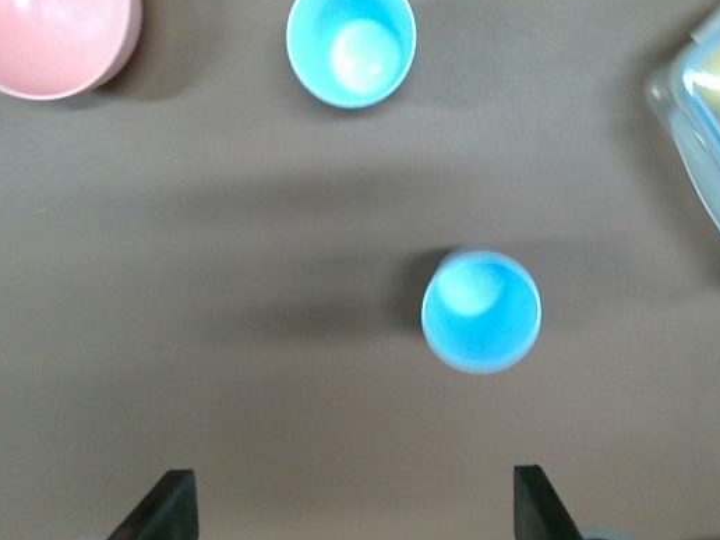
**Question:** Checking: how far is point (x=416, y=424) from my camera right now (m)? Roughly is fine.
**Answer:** roughly 0.45 m

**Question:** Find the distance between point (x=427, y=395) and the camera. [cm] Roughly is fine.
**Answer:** roughly 45 cm

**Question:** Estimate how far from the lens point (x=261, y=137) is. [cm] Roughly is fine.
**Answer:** roughly 42 cm

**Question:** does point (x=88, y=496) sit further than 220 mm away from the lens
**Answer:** yep

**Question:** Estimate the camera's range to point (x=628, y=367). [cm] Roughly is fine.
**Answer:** roughly 42 cm

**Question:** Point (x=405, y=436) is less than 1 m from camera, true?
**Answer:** yep

